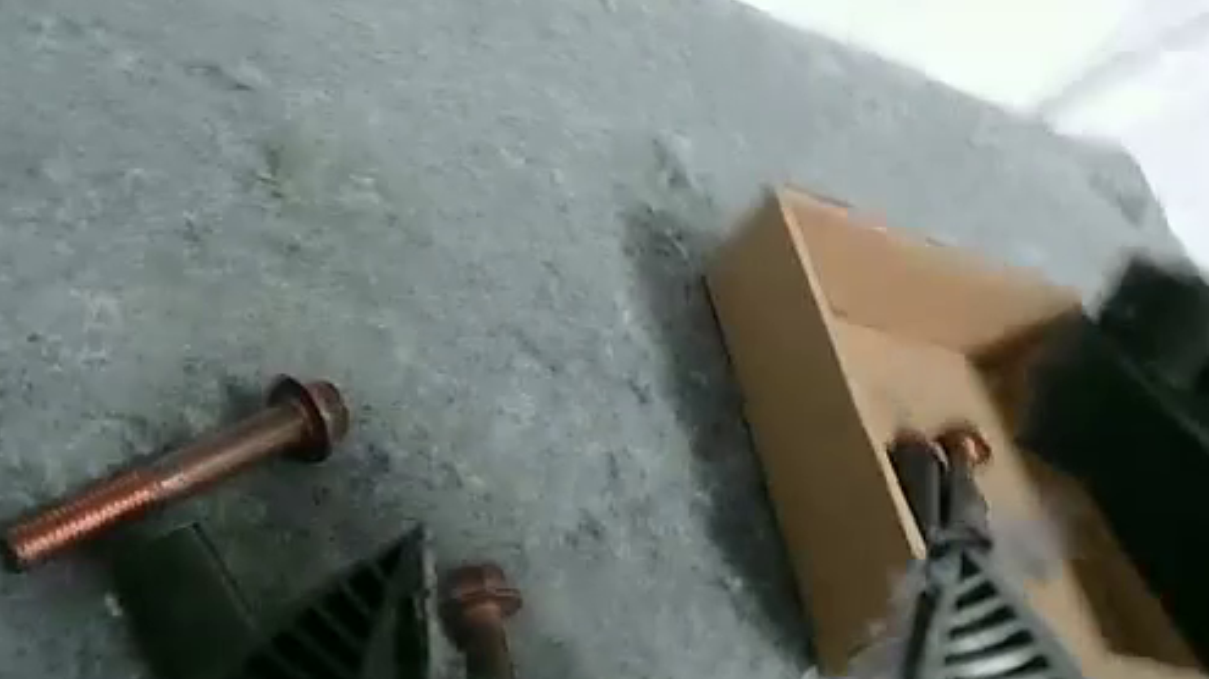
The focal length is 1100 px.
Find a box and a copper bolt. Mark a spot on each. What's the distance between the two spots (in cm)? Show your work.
Box: at (868, 330), depth ≈ 40.7 cm
Copper bolt: at (304, 421), depth ≈ 23.7 cm
Offset in the image plane ≈ 18.1 cm
Depth offset = 40.7 - 23.7 = 17.0 cm
Total distance = sqrt(offset in the image plane^2 + depth offset^2) = sqrt(18.1^2 + 17.0^2) = 24.8 cm
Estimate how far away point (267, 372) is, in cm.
25.5
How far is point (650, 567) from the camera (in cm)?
27.6
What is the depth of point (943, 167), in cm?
56.0
